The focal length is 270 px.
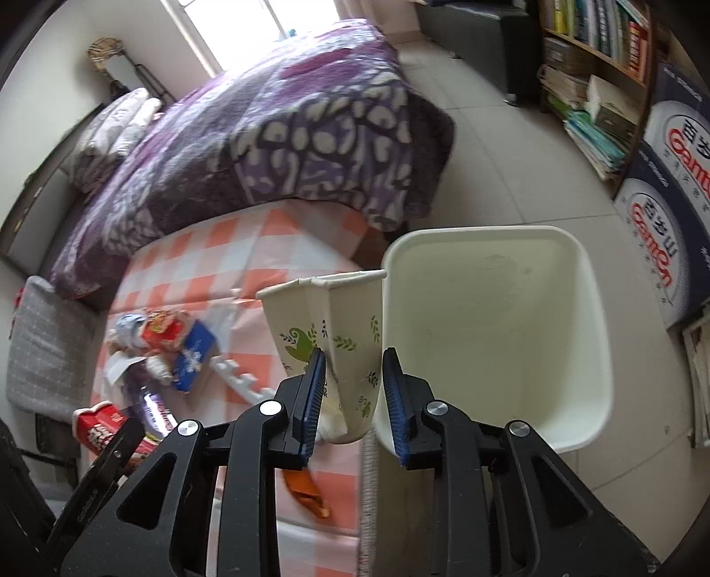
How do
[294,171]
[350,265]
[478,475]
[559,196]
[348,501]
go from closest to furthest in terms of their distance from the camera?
[478,475] < [348,501] < [350,265] < [294,171] < [559,196]

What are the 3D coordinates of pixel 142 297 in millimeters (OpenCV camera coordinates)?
(-388, 14, 389)

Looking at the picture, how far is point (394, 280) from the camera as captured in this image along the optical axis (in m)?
0.275

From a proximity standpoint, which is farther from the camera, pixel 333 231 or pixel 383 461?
pixel 333 231

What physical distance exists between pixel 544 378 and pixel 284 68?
2.882ft

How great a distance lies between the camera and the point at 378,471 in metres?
0.195

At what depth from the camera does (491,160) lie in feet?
2.115

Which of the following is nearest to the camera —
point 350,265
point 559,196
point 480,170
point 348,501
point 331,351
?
point 331,351

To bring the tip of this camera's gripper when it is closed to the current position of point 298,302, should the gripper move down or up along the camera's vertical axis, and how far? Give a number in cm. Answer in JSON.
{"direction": "up", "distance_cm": 3.1}

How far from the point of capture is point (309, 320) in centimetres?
12.4

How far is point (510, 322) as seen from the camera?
0.403m

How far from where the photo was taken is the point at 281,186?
0.398 meters

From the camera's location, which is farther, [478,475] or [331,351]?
[331,351]

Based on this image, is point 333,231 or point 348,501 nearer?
point 348,501

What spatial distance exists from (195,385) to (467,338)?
40.9 centimetres

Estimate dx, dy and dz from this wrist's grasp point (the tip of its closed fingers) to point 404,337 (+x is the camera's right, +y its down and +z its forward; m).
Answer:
(0.061, 0.023, 0.207)

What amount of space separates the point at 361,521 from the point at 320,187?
16.68 inches

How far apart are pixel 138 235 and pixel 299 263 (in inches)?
19.34

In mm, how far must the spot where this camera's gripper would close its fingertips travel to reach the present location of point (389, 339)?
130

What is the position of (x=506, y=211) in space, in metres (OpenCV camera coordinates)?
(0.357, -0.185, 0.559)

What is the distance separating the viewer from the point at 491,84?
850 millimetres

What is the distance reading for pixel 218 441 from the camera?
0.067 meters

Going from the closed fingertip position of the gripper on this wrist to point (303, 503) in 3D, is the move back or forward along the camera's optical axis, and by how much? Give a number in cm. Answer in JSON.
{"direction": "forward", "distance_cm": 4.5}

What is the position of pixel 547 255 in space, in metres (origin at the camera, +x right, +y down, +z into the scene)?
(0.223, -0.040, 0.258)

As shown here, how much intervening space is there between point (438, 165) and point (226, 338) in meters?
0.411

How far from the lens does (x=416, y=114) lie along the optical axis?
13.58 inches

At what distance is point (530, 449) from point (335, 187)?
396 millimetres
